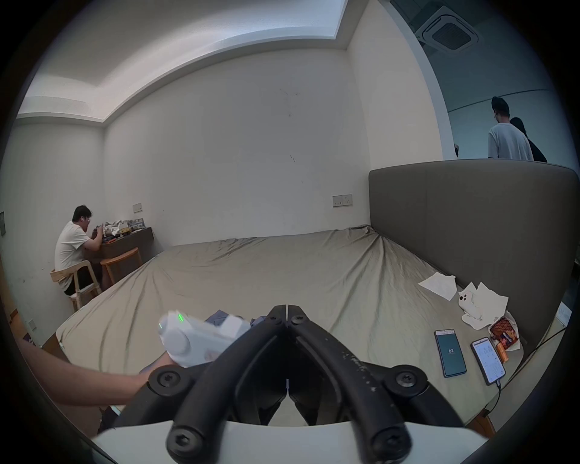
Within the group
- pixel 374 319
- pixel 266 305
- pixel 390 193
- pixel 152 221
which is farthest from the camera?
pixel 152 221

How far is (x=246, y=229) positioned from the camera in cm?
149.4

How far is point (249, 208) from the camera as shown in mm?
1447

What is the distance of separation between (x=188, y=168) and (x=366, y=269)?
1637mm

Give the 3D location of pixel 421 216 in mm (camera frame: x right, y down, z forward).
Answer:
(671, -82, 710)

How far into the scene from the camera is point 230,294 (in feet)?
2.249

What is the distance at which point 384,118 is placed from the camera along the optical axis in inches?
36.66

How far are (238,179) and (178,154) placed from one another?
70.3cm

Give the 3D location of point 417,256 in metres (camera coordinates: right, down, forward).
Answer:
(0.698, 0.131, 0.772)

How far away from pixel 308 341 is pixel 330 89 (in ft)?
5.716

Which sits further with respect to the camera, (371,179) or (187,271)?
(371,179)

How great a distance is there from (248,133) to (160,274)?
1.282m

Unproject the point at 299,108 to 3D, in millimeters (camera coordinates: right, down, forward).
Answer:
(79, -1058, 1214)

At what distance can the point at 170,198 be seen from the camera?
1423 mm

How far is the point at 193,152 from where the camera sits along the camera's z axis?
1.311 m

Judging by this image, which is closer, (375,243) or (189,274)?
(189,274)

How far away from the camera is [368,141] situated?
1.264 metres

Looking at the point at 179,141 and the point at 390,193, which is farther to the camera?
the point at 179,141

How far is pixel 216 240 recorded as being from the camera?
60.09 inches

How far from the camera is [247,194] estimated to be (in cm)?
141.7

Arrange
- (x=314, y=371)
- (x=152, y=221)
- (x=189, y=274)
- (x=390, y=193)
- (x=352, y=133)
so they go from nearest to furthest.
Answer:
(x=314, y=371) < (x=189, y=274) < (x=390, y=193) < (x=352, y=133) < (x=152, y=221)

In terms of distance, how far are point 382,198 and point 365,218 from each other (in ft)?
1.145

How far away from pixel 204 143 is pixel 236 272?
3.946 ft
